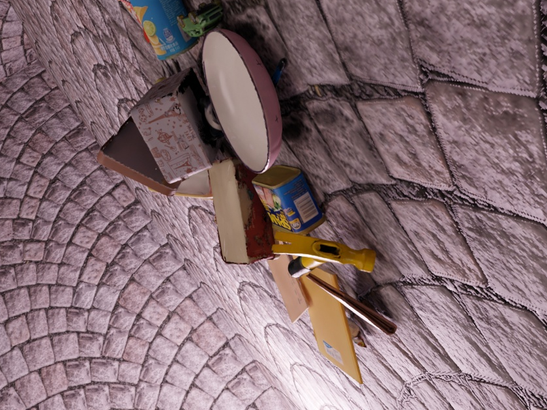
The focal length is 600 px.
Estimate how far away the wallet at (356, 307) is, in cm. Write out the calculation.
Opposite edges: (306, 277), (395, 332)
True size across the line of sight ≈ 15.5 cm
Apparent size = √((395 - 306)² + (332 - 277)²) = 105 px
Depth = focal length · true size / apparent size = 600 · 15.5 / 105 = 88.6 cm
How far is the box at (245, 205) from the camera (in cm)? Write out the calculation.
Opposite edges: (234, 159), (250, 263)
True size across the line of sight ≈ 16.6 cm
Apparent size = √((250 - 234)² + (263 - 159)²) = 105 px
Depth = focal length · true size / apparent size = 600 · 16.6 / 105 = 94.9 cm
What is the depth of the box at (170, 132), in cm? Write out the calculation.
Opposite edges: (97, 157), (227, 157)
True size across the line of sight ≈ 20.6 cm
Apparent size = 227 - 97 = 130 px
Depth = focal length · true size / apparent size = 600 · 20.6 / 130 = 95.1 cm
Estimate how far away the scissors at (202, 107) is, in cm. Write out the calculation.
Opposite edges: (160, 77), (225, 155)
True size across the line of sight ≈ 19.2 cm
Apparent size = √((225 - 160)² + (155 - 77)²) = 102 px
Depth = focal length · true size / apparent size = 600 · 19.2 / 102 = 112.9 cm
